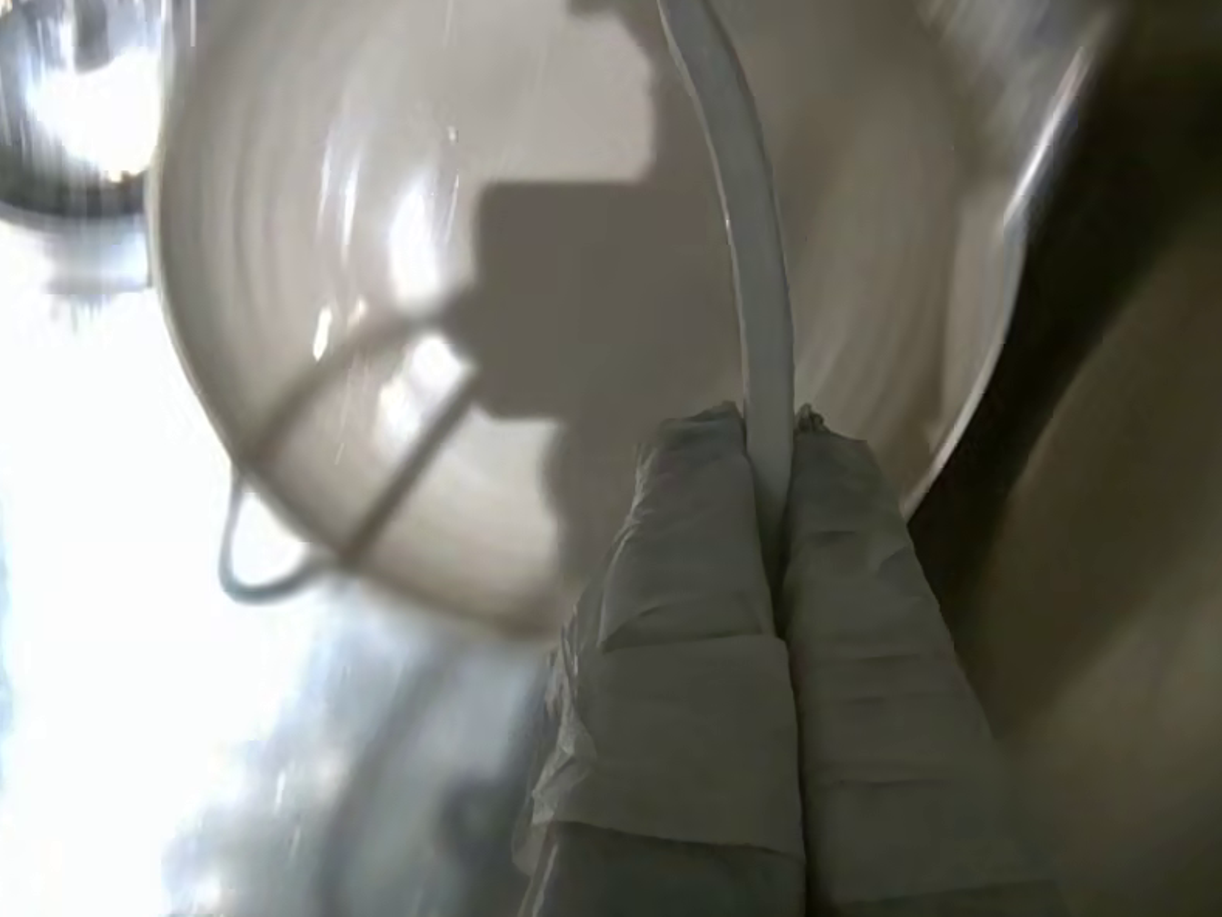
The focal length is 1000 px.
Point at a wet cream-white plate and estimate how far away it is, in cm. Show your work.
Location: (446, 267)
Edges: (161, 290), (1012, 290)
Size in the image = 1012 - 161 = 851 px
True size: about 21.0 cm
Depth = focal length * true size / size in the image = 1000 * 21.0 / 851 = 24.7 cm
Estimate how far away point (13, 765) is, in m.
0.27
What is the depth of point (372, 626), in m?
0.28
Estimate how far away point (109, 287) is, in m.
0.24
